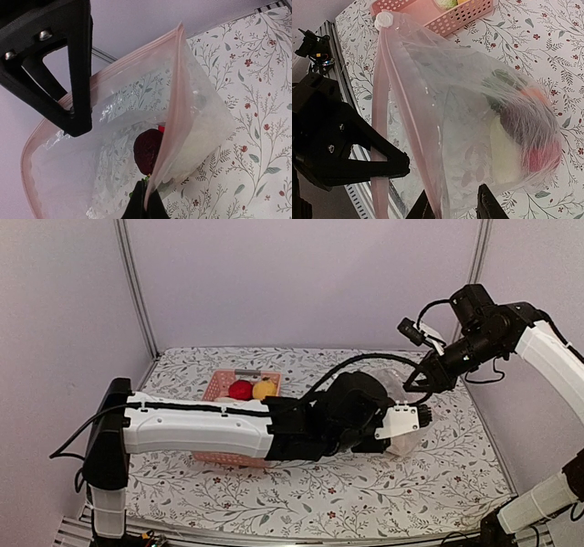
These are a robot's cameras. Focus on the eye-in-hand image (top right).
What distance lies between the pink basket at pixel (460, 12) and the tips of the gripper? Approximately 0.371 meters
